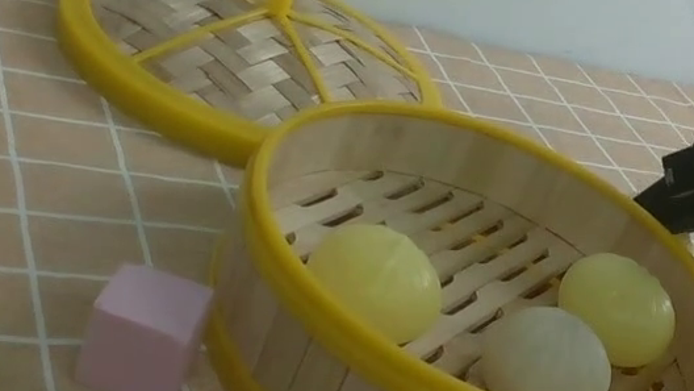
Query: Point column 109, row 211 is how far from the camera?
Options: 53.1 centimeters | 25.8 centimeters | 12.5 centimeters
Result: 53.1 centimeters
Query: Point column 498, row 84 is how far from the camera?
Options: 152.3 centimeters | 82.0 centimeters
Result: 82.0 centimeters
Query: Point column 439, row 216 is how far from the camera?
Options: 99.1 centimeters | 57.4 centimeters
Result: 57.4 centimeters
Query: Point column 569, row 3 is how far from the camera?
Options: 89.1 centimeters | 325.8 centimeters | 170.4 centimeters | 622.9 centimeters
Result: 89.1 centimeters
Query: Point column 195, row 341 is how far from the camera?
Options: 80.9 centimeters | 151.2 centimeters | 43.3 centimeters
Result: 43.3 centimeters
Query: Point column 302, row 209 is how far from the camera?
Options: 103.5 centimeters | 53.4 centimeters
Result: 53.4 centimeters
